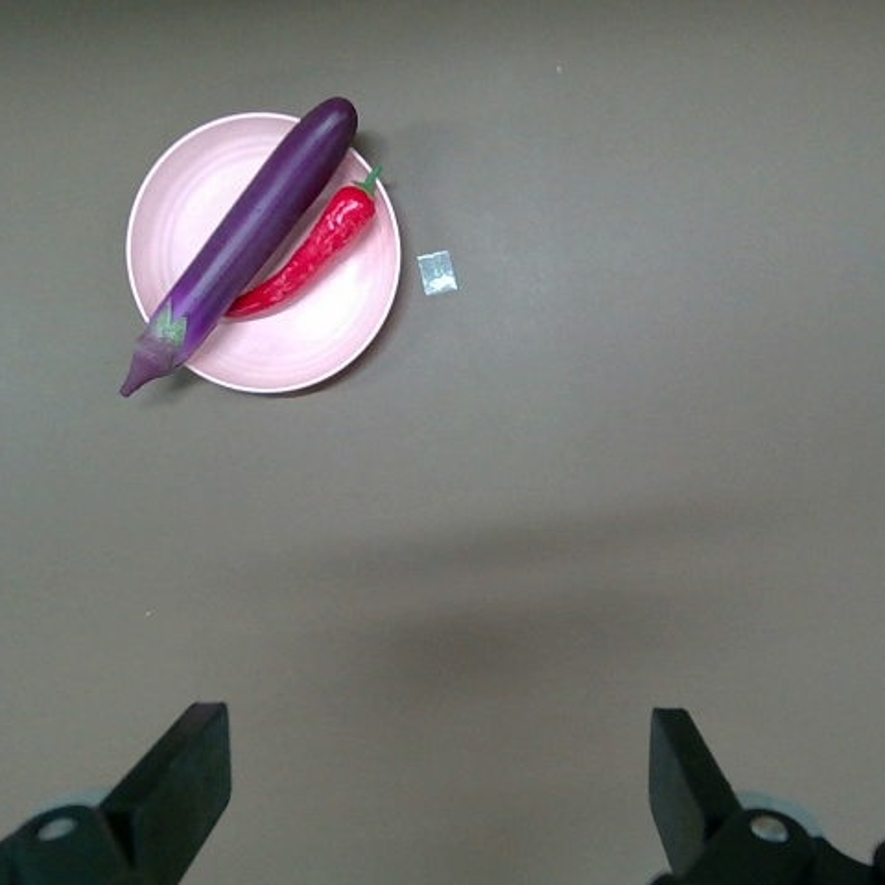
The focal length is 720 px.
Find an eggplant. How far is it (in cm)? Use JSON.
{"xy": [253, 231], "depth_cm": 48.1}
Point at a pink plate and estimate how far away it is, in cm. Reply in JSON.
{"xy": [308, 347], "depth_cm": 53.3}
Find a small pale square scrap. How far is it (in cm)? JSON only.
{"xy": [436, 273], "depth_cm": 53.5}
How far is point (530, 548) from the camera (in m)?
0.55
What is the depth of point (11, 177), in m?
0.53
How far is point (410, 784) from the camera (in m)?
0.57
